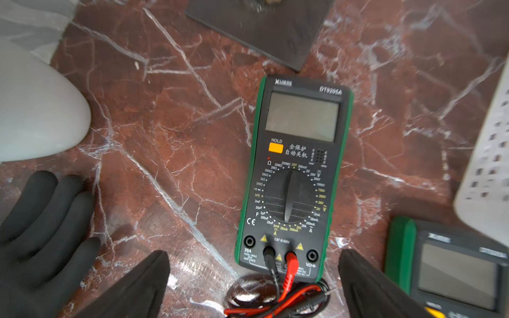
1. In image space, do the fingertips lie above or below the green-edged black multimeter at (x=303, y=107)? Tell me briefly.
The fingertips appear below the green-edged black multimeter at (x=303, y=107) in the image.
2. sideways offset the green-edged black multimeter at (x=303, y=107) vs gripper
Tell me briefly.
4.6 centimeters to the right, approximately.
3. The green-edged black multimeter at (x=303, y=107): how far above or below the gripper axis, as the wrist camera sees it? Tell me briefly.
5.3 centimeters up in the wrist view.
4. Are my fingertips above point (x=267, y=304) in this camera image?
Yes.
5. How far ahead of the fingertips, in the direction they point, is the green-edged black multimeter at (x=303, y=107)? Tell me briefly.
Close to 10.3 centimeters.
